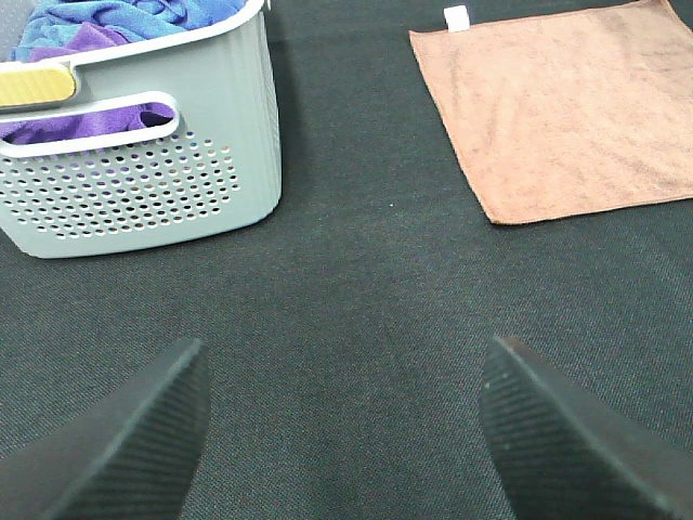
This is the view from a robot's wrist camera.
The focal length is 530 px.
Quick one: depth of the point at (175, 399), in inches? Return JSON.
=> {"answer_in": 3.9}
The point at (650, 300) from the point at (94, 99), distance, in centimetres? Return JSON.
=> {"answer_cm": 41.8}
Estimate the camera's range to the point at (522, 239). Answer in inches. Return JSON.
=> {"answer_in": 17.8}
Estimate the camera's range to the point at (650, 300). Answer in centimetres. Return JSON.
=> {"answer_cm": 41.0}
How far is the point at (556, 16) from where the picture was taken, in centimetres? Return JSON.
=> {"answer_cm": 67.5}
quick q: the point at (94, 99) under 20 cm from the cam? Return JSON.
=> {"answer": false}
